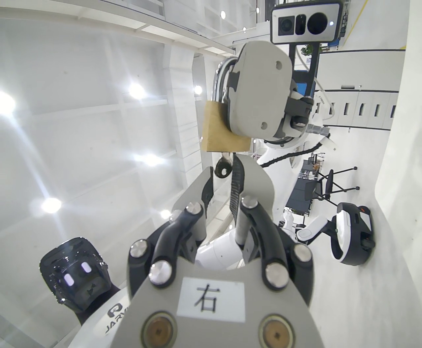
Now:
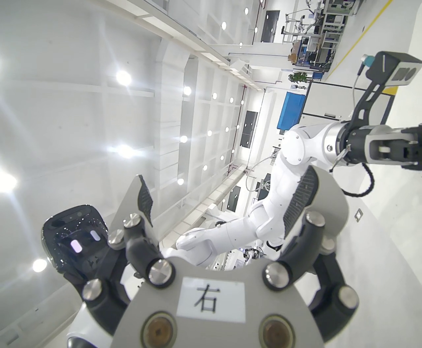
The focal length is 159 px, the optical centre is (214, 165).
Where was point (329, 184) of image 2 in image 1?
moved
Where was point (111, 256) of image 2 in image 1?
on the gripper
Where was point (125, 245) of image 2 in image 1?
on the gripper
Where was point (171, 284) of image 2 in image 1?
on the gripper
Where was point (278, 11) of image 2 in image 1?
out of view
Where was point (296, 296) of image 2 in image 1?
on the gripper
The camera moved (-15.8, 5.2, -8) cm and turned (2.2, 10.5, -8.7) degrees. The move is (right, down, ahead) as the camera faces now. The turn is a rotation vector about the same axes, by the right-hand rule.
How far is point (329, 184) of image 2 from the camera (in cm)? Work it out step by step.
In image 1: it moved, so can't triangulate
Estimated depth ≈ 9.0 cm
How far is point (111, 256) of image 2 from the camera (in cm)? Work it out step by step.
In image 1: it moves with the camera, so can't triangulate
Estimated depth ≈ 7.4 cm
